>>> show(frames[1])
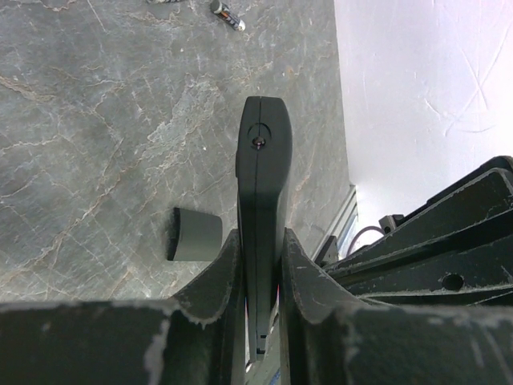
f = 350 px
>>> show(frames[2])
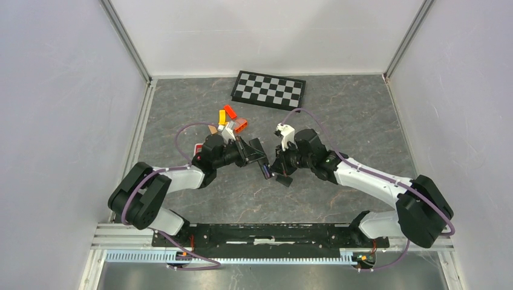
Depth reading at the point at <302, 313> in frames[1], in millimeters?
about 63 mm
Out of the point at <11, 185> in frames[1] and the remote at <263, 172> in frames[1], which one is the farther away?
the point at <11, 185> in frames[1]
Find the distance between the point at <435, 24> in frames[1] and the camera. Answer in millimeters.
about 589 mm
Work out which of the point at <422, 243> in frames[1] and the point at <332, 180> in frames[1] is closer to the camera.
the point at <422, 243> in frames[1]
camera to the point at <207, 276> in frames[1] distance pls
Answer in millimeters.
about 94 mm
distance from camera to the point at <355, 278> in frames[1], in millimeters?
about 177 mm
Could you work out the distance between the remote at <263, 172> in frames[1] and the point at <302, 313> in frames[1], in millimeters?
about 35 mm
